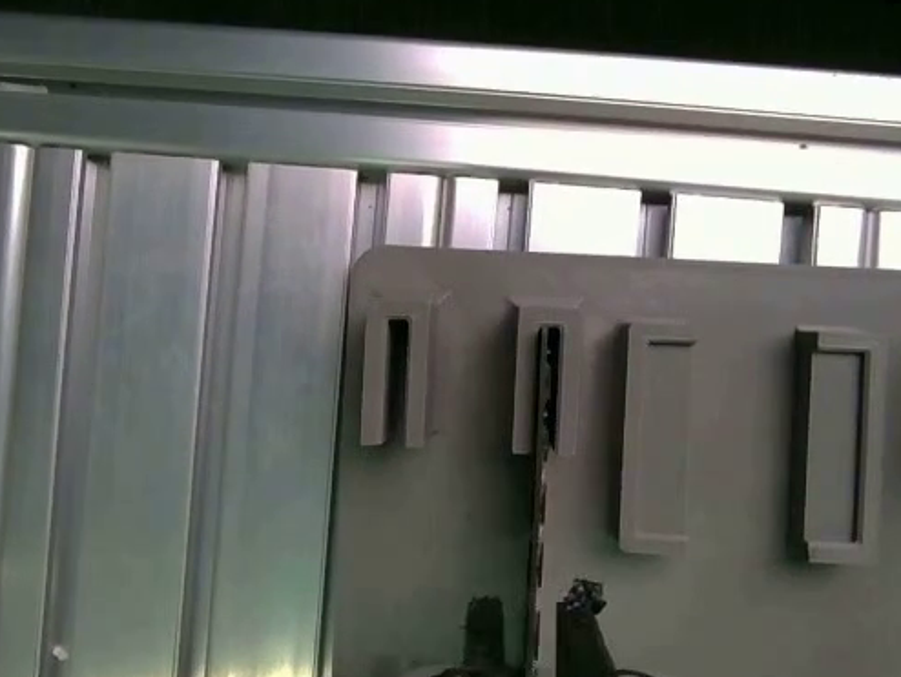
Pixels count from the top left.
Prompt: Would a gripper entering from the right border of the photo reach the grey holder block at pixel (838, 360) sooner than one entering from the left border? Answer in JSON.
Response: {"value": "yes"}

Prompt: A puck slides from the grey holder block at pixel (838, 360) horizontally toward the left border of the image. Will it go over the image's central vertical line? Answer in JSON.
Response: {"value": "yes"}

